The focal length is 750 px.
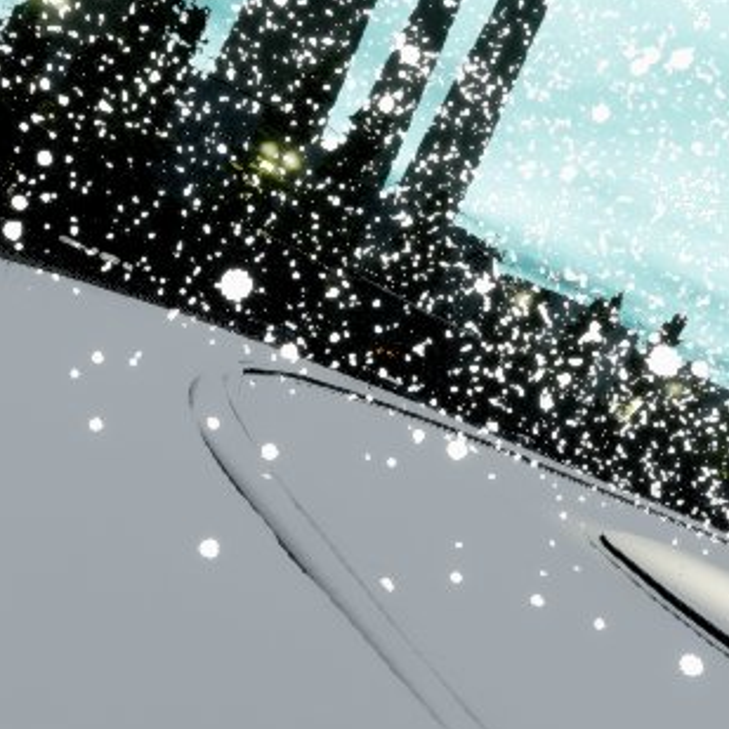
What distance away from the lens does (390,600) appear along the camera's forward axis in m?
7.80

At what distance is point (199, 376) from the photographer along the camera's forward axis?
16167 millimetres

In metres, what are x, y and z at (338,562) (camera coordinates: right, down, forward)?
(-0.32, 2.18, 8.27)

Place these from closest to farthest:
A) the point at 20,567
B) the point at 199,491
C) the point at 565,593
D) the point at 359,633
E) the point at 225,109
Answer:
the point at 20,567
the point at 359,633
the point at 199,491
the point at 565,593
the point at 225,109

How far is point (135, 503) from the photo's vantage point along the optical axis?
6.79m

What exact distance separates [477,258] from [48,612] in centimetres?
6549

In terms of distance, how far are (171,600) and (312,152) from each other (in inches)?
2030

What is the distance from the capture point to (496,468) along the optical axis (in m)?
31.8

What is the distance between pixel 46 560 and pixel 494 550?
11.0m

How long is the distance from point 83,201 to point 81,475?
1072 inches

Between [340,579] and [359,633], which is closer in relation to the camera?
[359,633]

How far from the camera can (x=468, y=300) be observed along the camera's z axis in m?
69.5

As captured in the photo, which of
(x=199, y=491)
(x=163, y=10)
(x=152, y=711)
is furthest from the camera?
(x=163, y=10)

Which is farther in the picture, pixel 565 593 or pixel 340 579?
pixel 565 593

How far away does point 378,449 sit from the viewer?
20712 millimetres

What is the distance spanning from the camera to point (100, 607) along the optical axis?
4.64 metres

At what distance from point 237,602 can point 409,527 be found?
293 inches

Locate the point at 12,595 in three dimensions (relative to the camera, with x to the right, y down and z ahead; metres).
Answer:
(-2.14, 1.41, 4.22)

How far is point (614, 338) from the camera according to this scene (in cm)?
8076

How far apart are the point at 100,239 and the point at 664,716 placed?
29.4 m

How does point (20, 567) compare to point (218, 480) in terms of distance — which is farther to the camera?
point (218, 480)

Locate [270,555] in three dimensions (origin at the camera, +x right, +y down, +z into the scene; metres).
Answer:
(-0.95, 1.90, 7.33)

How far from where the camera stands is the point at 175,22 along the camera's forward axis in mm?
43545
